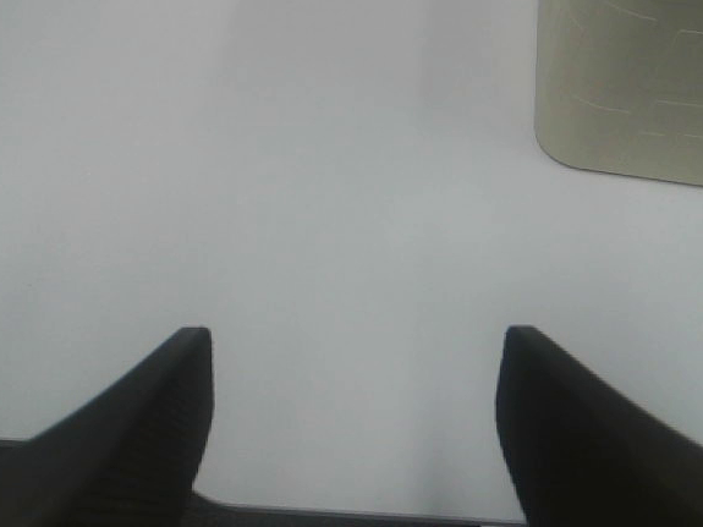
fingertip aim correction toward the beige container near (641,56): right: 155 mm; up: 33 mm
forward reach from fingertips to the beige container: 228 mm
